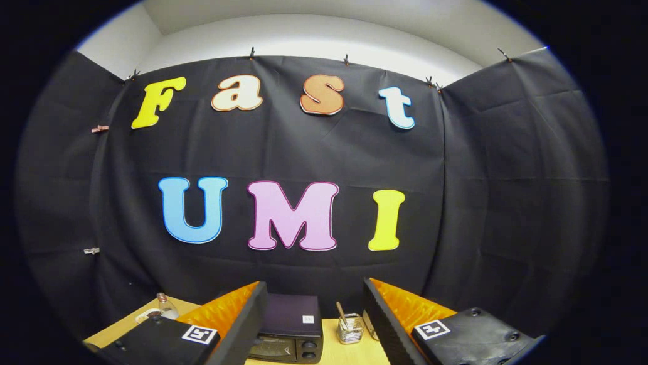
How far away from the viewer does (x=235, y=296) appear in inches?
4.16

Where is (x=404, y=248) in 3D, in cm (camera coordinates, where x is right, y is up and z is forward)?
(39.7, -36.0, 90.2)

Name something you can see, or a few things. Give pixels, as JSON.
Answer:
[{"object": "small clear glass bottle", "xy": [165, 306]}]

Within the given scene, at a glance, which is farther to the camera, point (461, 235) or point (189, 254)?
point (461, 235)

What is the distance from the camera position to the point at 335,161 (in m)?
0.893

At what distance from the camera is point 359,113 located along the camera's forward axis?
37.48 inches

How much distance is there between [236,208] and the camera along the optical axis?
0.782m

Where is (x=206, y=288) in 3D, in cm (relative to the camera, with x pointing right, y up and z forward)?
(-53.3, -53.8, 70.3)

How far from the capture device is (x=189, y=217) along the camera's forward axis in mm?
735

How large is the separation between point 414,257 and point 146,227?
133.8 cm

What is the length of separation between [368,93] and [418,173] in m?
0.539

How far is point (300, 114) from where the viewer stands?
895 millimetres

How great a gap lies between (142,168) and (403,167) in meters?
1.287

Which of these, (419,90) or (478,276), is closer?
(478,276)

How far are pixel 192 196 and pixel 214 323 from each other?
84.4 cm

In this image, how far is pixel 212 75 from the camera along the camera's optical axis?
0.830 metres

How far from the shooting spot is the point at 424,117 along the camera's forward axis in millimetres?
1032
